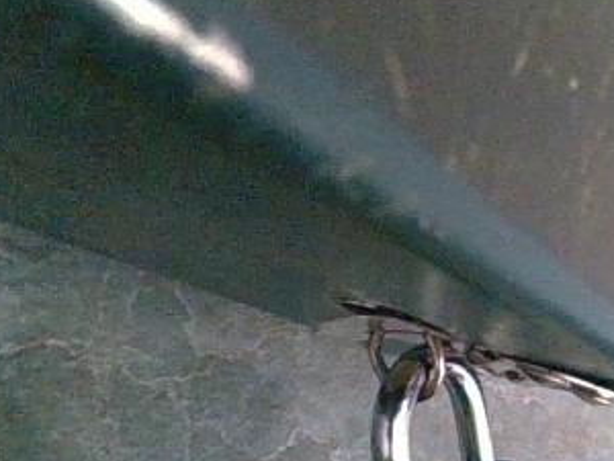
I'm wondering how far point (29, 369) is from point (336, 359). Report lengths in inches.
2.5 in
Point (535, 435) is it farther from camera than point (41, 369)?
Yes
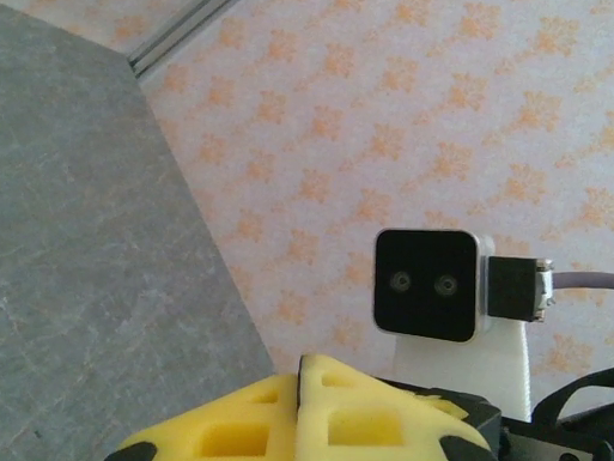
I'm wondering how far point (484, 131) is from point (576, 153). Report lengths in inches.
4.4 in
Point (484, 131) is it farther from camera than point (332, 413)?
Yes
